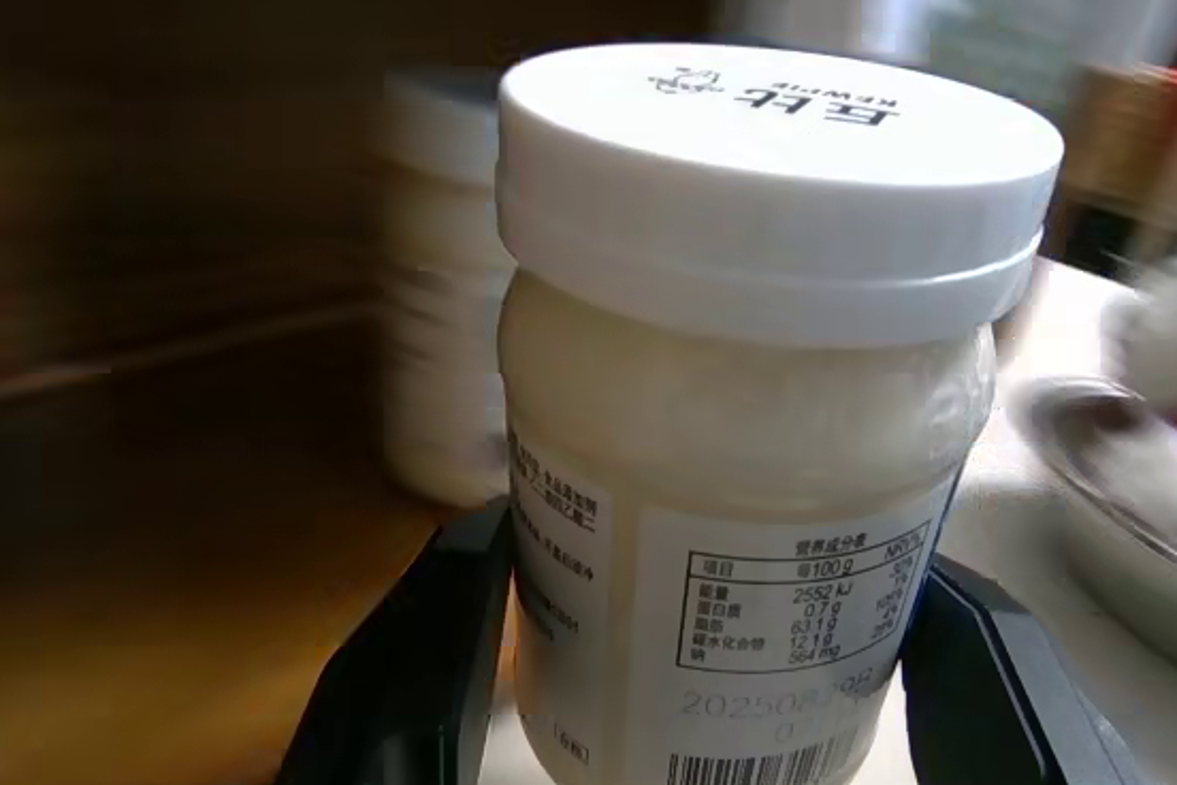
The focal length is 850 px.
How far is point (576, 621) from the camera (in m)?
0.089
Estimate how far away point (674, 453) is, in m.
0.072
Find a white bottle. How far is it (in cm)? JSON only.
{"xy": [772, 246], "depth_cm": 6.1}
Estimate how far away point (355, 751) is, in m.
0.070
